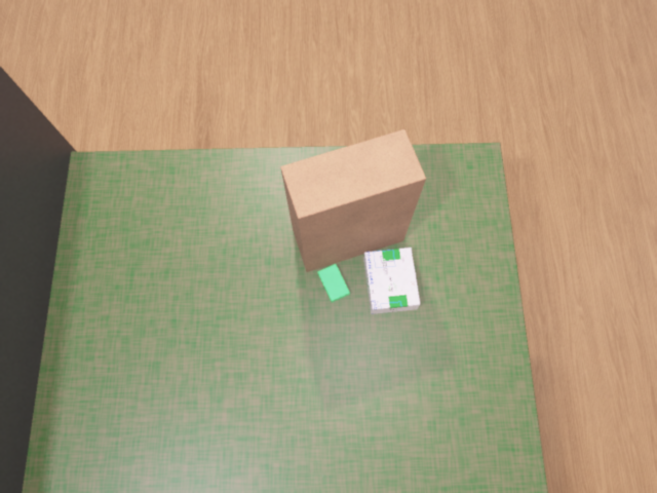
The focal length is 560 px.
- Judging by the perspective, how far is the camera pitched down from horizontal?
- About 71°
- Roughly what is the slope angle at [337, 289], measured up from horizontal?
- About 0°
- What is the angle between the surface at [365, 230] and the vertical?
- About 0°
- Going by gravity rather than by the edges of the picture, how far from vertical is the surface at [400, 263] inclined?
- About 90°
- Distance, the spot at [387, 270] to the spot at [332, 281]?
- About 9 cm
